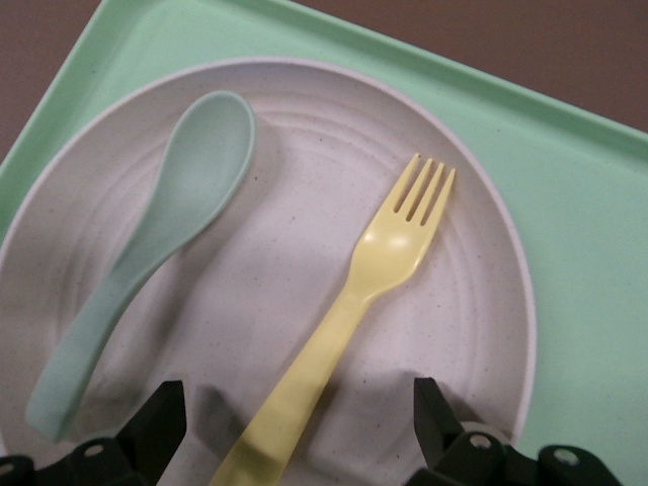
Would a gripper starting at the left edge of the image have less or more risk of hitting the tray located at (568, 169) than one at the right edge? Less
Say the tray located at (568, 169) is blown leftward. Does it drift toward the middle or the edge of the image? The middle
